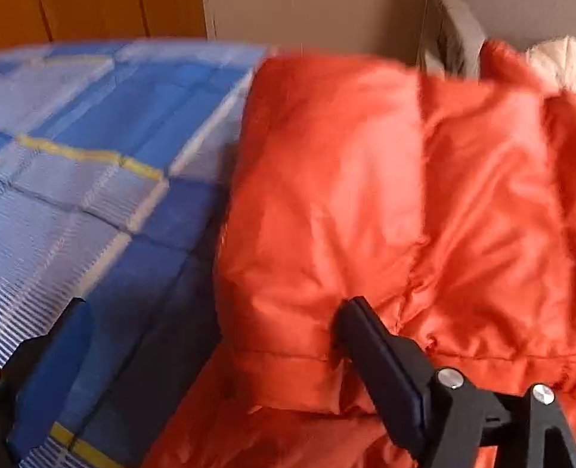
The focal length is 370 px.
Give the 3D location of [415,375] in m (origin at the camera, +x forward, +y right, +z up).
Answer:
(0.077, 0.030, -0.032)

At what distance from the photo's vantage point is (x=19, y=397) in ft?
0.18

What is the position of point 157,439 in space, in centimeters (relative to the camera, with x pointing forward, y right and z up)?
(11.2, -4.3, -7.6)

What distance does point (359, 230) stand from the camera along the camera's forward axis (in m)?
0.11

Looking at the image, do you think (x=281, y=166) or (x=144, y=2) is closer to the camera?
(x=281, y=166)

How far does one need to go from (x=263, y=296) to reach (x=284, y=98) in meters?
0.08

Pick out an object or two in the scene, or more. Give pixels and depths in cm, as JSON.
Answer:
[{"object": "big orange puffer jacket", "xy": [424, 191], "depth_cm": 12.7}, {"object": "blue checked sheet", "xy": [6, 197], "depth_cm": 20.1}]

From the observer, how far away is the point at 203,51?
338 mm

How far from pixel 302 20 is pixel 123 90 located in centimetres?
113.4

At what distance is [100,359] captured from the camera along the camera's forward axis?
0.14m

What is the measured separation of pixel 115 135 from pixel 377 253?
22.0 centimetres

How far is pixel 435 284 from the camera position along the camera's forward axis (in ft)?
0.38

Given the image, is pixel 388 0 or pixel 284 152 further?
pixel 388 0

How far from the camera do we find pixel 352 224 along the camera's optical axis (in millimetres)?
112

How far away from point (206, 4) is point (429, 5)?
884mm

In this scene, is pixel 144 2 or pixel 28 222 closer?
pixel 28 222

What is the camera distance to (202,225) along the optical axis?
19.2cm

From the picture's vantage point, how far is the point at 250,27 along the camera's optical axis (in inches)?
50.33
